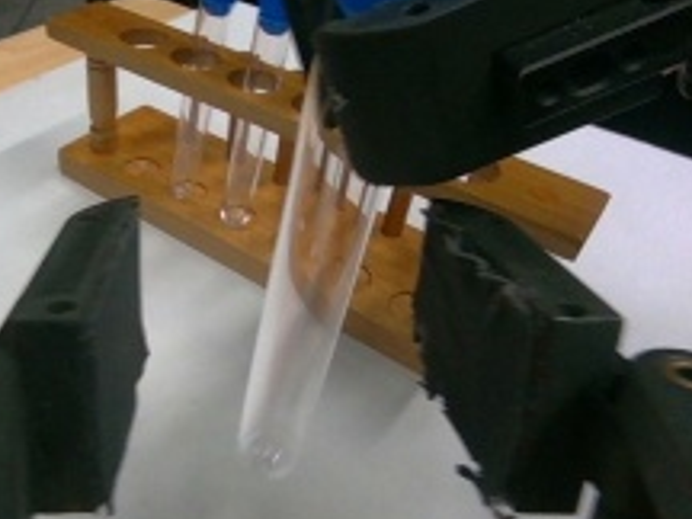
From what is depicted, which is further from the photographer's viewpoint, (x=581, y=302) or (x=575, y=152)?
(x=575, y=152)

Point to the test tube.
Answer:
(309, 293)

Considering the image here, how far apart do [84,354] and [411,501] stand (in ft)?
0.64

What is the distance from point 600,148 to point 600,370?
0.40 meters

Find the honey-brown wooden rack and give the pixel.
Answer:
(501, 190)

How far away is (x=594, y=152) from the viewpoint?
448 millimetres

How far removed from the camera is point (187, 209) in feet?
1.05

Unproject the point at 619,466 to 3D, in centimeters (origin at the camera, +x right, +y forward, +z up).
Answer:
(2.7, 7.6, -2.0)

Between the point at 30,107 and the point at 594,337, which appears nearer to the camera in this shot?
the point at 594,337

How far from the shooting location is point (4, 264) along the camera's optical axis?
0.954ft

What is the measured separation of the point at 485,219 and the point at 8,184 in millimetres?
304

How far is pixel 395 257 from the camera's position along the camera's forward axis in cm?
31.9

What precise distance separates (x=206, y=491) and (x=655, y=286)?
0.781ft

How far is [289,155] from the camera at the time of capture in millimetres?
338

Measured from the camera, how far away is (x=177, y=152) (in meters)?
0.32

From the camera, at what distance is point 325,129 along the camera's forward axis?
0.318 ft

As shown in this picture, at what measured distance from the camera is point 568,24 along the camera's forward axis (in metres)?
0.08

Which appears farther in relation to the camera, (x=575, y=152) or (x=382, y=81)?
(x=575, y=152)

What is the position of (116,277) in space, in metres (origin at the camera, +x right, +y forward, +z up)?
(-0.029, 0.085, -0.002)
